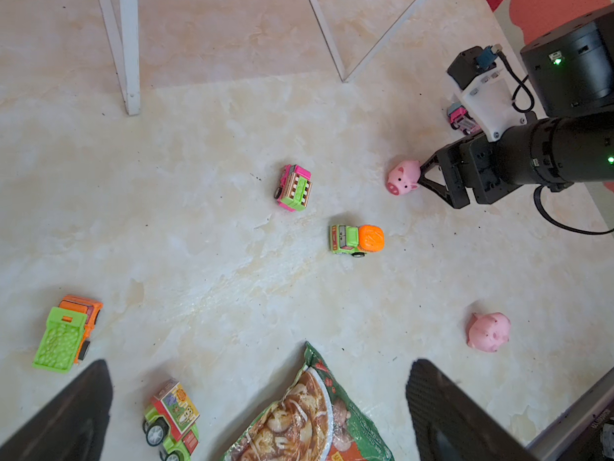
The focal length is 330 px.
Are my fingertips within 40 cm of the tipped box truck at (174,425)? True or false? true
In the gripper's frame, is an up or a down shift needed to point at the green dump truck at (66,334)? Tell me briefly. It's down in the gripper's frame.
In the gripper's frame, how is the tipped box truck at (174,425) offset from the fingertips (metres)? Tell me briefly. Move 0.063 m left, 0.172 m down and 0.085 m forward.
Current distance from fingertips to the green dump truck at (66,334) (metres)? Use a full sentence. Right now, the green dump truck at (66,334) is 0.209 m from the gripper tips.
